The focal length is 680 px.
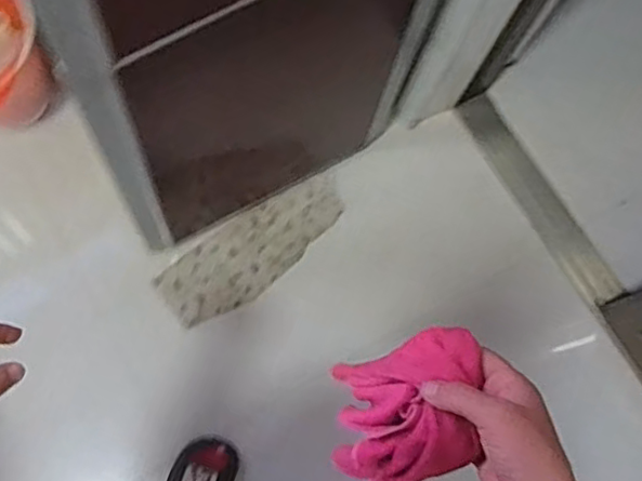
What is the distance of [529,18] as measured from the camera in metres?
1.27

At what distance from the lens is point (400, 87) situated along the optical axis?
4.266ft

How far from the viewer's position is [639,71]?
179.6 cm

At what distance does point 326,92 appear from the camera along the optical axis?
1.34m

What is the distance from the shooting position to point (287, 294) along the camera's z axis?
4.406 feet

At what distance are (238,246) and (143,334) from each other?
257 mm

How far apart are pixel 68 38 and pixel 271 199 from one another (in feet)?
2.57

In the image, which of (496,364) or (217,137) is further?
(217,137)

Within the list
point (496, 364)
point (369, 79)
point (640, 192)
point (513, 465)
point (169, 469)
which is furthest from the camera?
point (640, 192)

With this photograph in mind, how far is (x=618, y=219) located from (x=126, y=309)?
3.347 ft

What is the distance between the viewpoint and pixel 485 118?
1.51m

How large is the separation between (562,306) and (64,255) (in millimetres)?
1019

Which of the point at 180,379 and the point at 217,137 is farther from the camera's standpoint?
the point at 217,137

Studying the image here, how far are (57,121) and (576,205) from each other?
1.08m

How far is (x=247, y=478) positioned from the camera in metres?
1.24

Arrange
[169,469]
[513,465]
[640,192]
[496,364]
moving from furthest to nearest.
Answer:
[640,192]
[169,469]
[496,364]
[513,465]

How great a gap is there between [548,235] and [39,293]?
106.4cm

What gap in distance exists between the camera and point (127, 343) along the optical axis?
1253 millimetres

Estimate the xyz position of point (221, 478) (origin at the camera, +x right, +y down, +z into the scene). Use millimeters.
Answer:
(-180, 427, 1188)

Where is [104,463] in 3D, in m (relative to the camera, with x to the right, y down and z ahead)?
(-0.383, 0.394, 1.156)

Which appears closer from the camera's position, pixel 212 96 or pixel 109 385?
pixel 109 385

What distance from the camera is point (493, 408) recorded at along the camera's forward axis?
0.44m

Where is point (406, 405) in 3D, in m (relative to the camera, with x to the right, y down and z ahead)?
(0.060, 0.118, 0.485)
